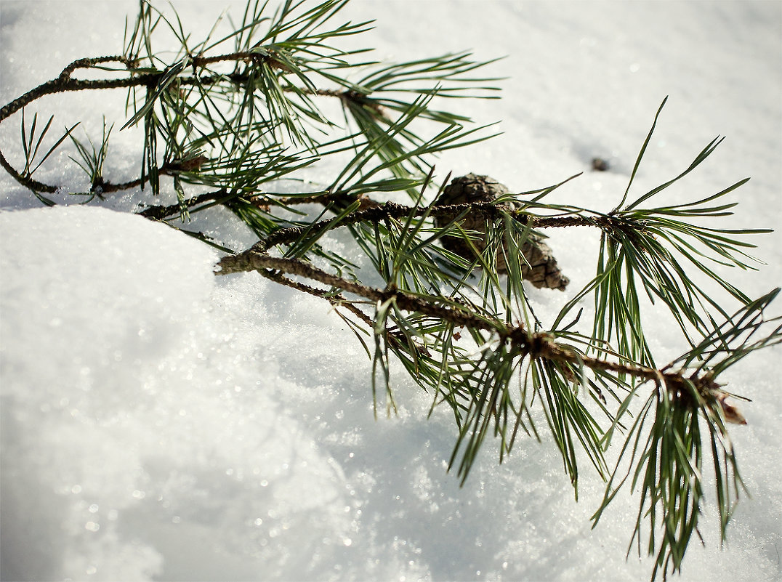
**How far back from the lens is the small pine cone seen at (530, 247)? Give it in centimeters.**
Close to 21.8 cm.

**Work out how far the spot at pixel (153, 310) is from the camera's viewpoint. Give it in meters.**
About 0.155 m from the camera.

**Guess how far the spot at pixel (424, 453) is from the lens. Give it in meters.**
0.168 m.

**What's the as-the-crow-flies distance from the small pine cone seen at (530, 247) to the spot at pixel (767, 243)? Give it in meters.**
It comes to 0.126 m.

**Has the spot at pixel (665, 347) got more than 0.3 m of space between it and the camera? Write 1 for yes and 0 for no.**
0

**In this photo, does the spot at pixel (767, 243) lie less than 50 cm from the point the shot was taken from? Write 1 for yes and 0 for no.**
1

